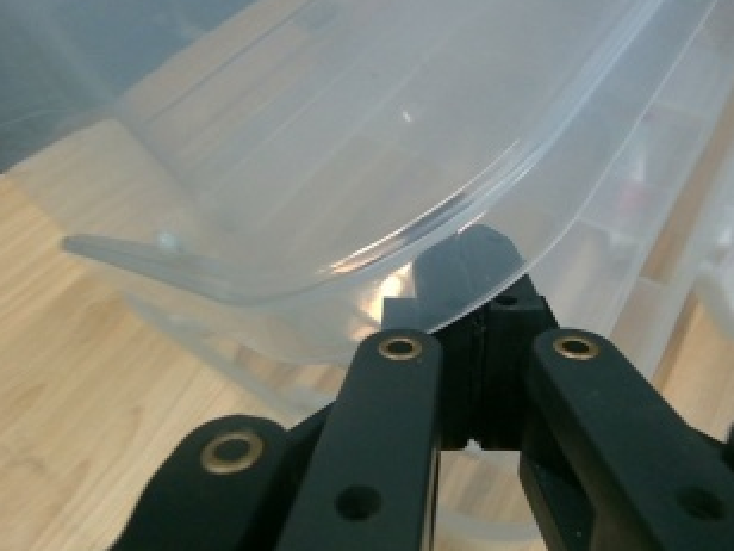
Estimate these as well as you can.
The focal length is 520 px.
How far does the point at <122, 511> lie from the point of view of this shot?
(1) 25.0 cm
(2) 17.0 cm
(1) 25.0 cm
I need to know which of the point at <125, 354> and the point at <394, 409> is farther from the camera.
(1) the point at <394, 409>
(2) the point at <125, 354>
(2) the point at <125, 354>
Let me know the depth of the point at <115, 480>.
(1) 37.4 cm
(2) 78.1 cm
(3) 54.1 cm
(4) 25.9 cm
(4) 25.9 cm
What depth does the camera see the point at <701, 368> at?
(1) 24.1 cm
(2) 14.8 cm
(3) 39.2 cm
(1) 24.1 cm
Find the depth of the point at <175, 354>.
(1) 15.6 cm
(2) 29.5 cm
(3) 55.8 cm
(2) 29.5 cm
